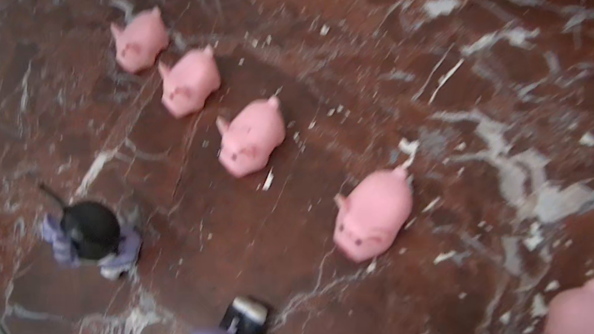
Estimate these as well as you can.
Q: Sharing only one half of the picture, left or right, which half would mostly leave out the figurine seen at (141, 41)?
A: right
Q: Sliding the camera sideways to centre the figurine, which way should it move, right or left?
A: left
